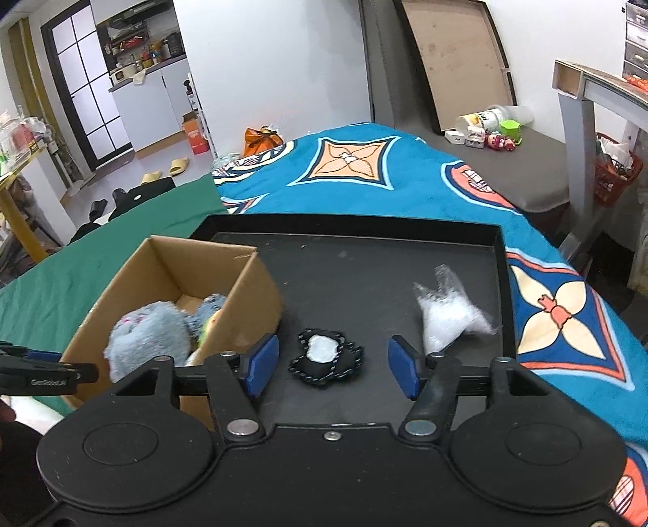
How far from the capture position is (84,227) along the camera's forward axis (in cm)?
106.0

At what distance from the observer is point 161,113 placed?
208.5cm

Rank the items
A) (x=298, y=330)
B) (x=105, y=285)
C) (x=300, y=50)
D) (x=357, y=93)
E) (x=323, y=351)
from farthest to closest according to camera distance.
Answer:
(x=357, y=93)
(x=300, y=50)
(x=105, y=285)
(x=298, y=330)
(x=323, y=351)

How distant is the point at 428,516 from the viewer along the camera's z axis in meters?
0.033

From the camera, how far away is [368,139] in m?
0.597

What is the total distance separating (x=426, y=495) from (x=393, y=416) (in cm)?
21.7

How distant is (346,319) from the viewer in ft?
1.011

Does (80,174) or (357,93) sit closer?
(357,93)

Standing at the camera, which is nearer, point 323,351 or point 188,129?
point 323,351

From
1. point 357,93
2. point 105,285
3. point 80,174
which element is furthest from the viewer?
point 80,174

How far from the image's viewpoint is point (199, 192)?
0.569 metres

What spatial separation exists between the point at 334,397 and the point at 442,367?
0.627ft

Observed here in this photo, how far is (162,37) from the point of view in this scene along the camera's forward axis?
1.862 meters

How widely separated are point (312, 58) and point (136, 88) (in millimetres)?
1708

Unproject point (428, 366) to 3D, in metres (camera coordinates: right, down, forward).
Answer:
(0.031, 0.032, 0.092)

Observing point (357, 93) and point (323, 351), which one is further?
point (357, 93)

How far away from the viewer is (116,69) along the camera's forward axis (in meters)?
1.801

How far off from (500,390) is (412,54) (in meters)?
0.797

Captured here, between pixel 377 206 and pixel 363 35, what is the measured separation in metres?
1.446

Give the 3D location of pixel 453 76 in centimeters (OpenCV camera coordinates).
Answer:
(32.2, -50.6, 64.1)

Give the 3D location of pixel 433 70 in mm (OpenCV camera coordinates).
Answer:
(255, -498, 618)

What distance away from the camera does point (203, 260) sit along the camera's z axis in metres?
0.285

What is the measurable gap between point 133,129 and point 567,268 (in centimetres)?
299.0
